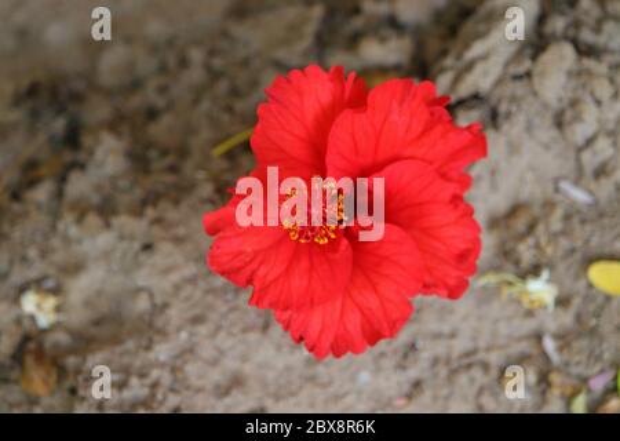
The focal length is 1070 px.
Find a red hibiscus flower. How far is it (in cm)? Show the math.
Location: (336, 259)
Edges: (309, 350), (400, 80)
Size in the image = √((400 - 309)² + (350 - 80)²) = 285 px
Actual size ≈ 9.9 cm
Distance from the camera = focal length × actual size / size in the image = 1070 × 9.9 / 285 = 37.2 cm
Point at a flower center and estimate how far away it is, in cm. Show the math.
Location: (321, 212)
Edges: (295, 240), (343, 195)
Size in the image = √((343 - 295)² + (240 - 195)²) = 66 px
Actual size ≈ 2.3 cm
Distance from the camera = focal length × actual size / size in the image = 1070 × 2.3 / 66 = 37.3 cm
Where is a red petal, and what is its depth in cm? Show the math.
Location: (401, 134)
Edges: (329, 135), (481, 132)
Size in the image = √((481 - 329)² + (135 - 132)²) = 152 px
Actual size ≈ 5.3 cm
Distance from the camera = focal length × actual size / size in the image = 1070 × 5.3 / 152 = 37.3 cm
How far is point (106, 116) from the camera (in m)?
0.513
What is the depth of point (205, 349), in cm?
46.1
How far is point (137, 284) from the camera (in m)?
0.470
